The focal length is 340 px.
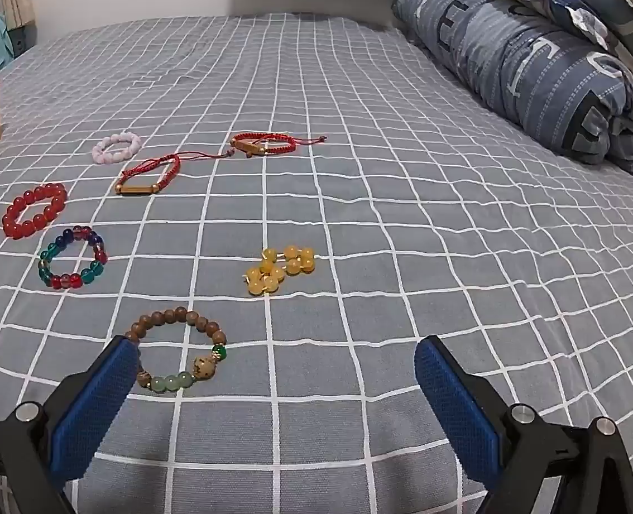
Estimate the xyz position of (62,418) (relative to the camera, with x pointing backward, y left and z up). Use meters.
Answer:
(-0.057, 0.057, -0.039)

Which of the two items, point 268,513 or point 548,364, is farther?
point 548,364

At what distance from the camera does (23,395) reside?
132 mm

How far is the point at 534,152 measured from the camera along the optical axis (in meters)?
0.471

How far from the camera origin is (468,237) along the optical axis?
0.952 ft

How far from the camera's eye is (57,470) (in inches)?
1.82

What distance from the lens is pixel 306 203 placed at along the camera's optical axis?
29.6cm

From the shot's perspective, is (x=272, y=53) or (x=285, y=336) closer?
(x=285, y=336)

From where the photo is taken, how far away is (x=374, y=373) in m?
0.189

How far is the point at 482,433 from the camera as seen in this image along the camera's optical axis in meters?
0.068

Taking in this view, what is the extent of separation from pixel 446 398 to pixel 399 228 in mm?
210

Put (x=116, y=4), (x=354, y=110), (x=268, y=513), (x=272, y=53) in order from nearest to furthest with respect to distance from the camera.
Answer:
(x=268, y=513), (x=354, y=110), (x=272, y=53), (x=116, y=4)

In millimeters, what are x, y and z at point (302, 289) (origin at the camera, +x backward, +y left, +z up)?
(-229, 9, -22)

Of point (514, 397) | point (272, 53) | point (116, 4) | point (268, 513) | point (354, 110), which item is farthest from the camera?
point (116, 4)

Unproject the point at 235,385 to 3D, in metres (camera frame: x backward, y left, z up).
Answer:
(-0.169, 0.042, -0.069)

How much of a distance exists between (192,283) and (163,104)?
397 millimetres

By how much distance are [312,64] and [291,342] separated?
28.82 inches

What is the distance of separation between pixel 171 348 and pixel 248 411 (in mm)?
60

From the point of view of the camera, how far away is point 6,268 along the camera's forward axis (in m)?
0.200

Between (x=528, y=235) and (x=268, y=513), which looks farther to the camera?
(x=528, y=235)

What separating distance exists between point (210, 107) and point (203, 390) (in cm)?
43.6

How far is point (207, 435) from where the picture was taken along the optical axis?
0.146m

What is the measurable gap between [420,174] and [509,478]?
0.345 m
